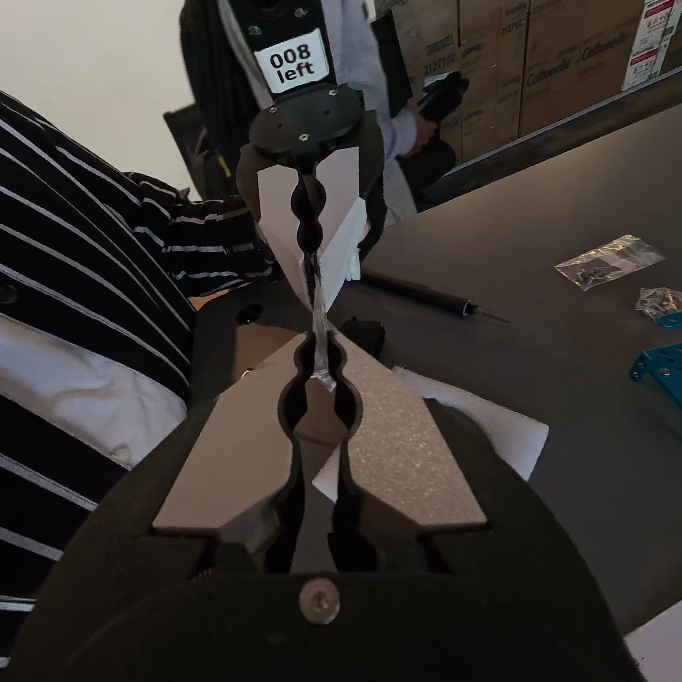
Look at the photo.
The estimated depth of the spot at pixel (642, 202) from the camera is 34.5cm.
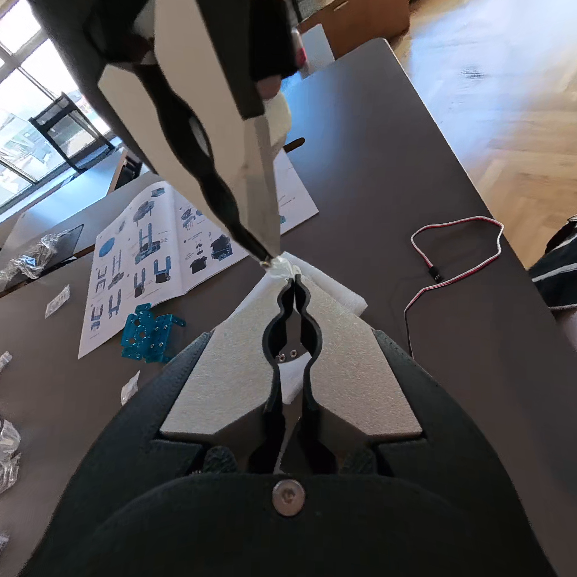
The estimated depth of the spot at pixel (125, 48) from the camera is 12.1cm.
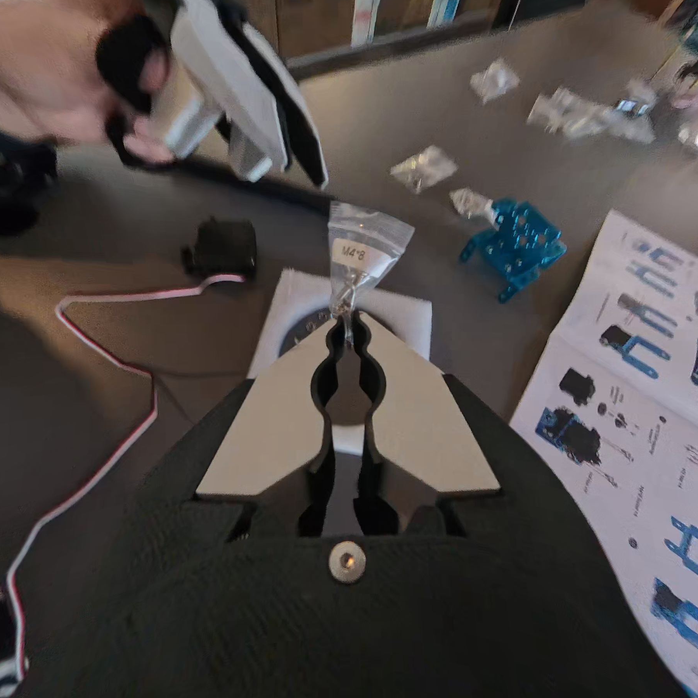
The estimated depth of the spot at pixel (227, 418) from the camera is 8.3cm.
